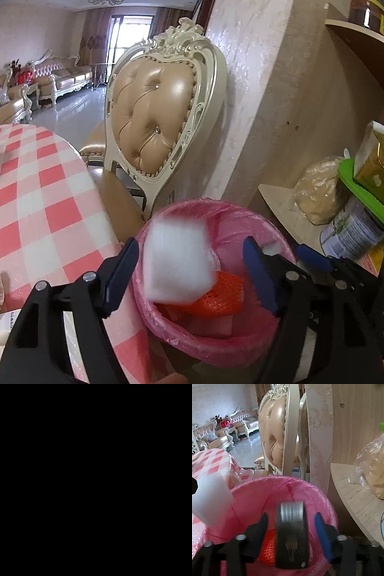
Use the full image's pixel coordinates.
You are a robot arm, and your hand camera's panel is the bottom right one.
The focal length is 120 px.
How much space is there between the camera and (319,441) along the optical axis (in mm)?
261

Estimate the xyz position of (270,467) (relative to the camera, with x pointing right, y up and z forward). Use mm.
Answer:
(-128, 95, 857)

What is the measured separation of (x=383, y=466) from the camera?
13.0 centimetres

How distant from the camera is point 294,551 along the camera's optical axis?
9.2cm

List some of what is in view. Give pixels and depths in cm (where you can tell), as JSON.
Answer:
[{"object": "foam block", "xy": [210, 498]}, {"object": "shelf", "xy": [365, 502], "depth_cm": 15.5}]

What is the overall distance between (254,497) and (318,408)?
25.8 centimetres

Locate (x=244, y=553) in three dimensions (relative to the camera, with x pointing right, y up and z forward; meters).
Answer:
(-0.029, -0.047, 0.060)

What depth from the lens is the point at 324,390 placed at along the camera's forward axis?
0.590 feet

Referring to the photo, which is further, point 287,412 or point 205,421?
point 205,421

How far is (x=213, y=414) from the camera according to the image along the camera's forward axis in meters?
2.853

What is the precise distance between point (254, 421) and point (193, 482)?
4.618 meters

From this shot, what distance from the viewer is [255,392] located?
168.09 inches

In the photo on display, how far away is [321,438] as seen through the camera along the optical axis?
254 mm

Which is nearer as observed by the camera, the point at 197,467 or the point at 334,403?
the point at 334,403

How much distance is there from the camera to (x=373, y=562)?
41 millimetres

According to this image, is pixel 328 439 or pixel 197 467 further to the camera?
pixel 197 467

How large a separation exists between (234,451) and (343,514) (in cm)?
332.7

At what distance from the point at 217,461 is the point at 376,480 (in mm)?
570
